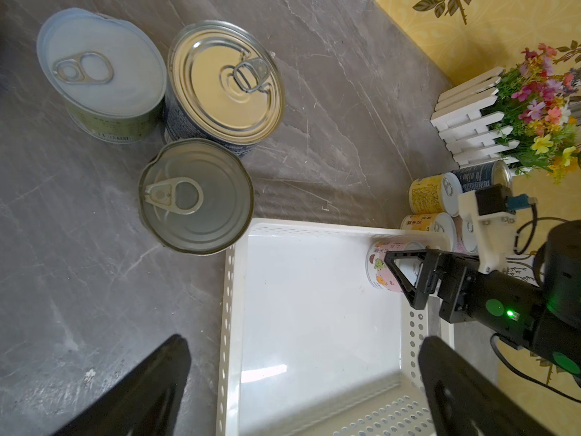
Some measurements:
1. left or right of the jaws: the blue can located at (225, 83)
Left
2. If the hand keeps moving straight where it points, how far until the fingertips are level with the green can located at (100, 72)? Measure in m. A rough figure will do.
0.14 m
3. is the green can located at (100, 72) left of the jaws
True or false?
True
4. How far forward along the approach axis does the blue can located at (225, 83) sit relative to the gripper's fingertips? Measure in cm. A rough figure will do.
14 cm
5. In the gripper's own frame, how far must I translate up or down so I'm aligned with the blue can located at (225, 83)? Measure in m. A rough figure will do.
Up: 0.09 m
